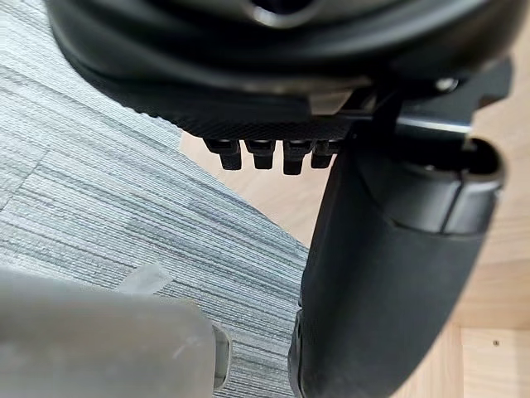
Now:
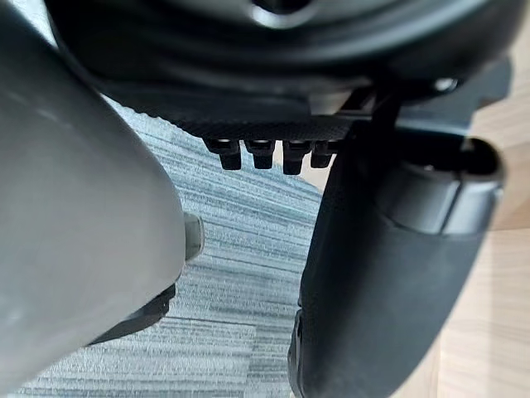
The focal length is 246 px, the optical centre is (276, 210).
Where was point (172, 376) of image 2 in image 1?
out of view
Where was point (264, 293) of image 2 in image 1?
[265, 388]
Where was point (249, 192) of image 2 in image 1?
[260, 264]
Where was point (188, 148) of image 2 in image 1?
[204, 214]
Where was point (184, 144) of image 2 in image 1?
[200, 210]
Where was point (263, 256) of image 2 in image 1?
[268, 340]
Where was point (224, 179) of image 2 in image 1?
[236, 248]
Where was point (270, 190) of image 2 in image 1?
[281, 263]
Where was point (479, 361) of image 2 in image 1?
out of view
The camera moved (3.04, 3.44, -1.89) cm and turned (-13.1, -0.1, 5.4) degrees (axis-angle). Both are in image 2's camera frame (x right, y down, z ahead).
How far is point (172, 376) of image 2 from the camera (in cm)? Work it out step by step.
Match in image 1: out of view, so can't triangulate
Depth ≈ 43.0 cm
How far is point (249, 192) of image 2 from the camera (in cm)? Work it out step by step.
Match in image 1: (260, 264)
Lens distortion: small
Without the rotation = (260, 264) rotated by (13.1, 0.1, -5.4) degrees = (263, 208)
Disparity in y = 208 − 192 = 16 px
Pixels from centre = 208 − 210 = -2 px
Depth = (focal length × move down − pixels from centre × move ahead) ÷ disparity = (246 × 3.44 − (-2) × (-1.89)) ÷ 16 = (846.24 − 3.78) ÷ 16 = 842.46 ÷ 16 = 52.7 cm
